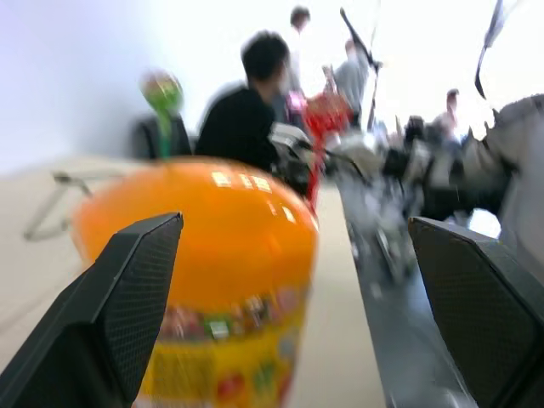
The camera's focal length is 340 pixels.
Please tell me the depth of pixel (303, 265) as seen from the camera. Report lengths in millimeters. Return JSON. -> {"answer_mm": 175}
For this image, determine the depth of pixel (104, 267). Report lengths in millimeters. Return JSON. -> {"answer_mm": 66}
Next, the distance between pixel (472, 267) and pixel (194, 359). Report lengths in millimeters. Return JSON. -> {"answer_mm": 133}
